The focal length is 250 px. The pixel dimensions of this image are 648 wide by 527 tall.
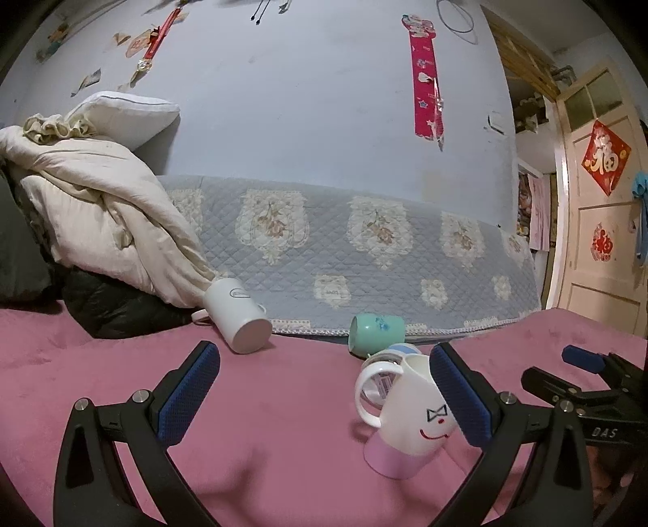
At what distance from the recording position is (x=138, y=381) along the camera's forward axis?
205 mm

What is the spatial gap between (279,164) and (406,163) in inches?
16.47

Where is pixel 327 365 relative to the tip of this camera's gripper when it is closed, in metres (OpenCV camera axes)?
(0.009, 0.114, 0.243)

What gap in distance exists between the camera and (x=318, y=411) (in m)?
0.25

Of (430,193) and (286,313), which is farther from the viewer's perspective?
(430,193)

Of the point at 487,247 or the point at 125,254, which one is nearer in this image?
the point at 125,254

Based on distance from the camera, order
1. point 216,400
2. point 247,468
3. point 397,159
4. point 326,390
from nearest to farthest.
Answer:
point 247,468 → point 216,400 → point 326,390 → point 397,159

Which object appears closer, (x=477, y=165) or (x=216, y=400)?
(x=216, y=400)

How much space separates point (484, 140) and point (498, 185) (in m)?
0.20

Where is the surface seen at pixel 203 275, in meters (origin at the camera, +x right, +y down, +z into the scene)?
(-0.244, 0.010, 0.469)

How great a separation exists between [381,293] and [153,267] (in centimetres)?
51.4

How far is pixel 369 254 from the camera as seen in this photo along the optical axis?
25.29 inches

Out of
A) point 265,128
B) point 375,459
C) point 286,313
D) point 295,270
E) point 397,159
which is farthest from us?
point 397,159

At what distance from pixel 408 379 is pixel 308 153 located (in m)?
0.71

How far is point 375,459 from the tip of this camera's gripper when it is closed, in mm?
142

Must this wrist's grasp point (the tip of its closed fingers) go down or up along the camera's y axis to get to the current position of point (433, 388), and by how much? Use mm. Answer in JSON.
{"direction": "down", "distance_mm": 47}

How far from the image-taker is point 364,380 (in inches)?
7.28

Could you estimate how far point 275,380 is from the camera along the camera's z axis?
29.9 cm

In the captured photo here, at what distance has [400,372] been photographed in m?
0.17

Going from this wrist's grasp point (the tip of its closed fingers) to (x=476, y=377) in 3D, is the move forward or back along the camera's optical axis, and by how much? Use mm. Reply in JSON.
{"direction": "back", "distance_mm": 57}

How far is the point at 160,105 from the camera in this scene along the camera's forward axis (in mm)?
510

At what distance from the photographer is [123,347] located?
25.7 centimetres

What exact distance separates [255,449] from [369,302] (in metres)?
0.47

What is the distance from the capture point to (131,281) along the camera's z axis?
31.6 centimetres

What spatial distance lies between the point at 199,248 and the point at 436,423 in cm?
49.1

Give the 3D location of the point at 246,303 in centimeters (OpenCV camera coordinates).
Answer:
(-11.6, 4.9, 36.8)

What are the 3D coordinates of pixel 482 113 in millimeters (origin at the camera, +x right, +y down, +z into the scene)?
(685, -674, 741)
